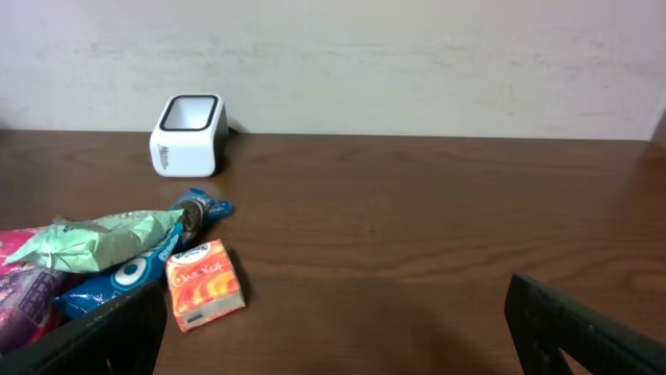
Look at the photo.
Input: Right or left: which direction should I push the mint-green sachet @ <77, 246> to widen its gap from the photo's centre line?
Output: left
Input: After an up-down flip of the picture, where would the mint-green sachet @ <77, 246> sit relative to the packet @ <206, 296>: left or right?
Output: left
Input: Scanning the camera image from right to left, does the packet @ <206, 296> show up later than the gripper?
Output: yes
